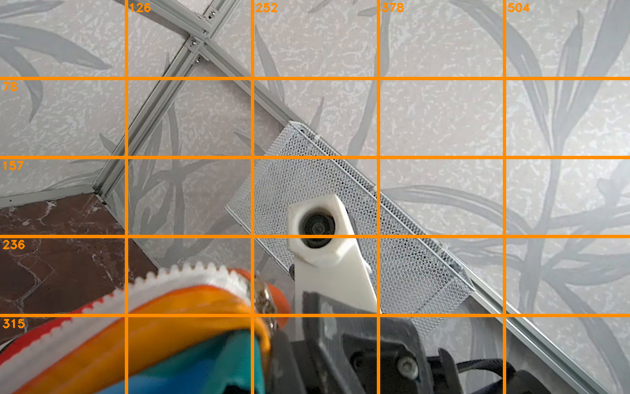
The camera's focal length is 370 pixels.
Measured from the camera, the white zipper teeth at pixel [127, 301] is 0.087 meters away.
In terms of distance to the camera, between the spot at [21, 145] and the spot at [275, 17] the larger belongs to the spot at [275, 17].
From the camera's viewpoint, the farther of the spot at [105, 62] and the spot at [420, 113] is the spot at [420, 113].
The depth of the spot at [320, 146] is 0.654 meters.
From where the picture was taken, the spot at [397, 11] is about 0.645 meters away.
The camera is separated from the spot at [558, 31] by 0.618 meters.
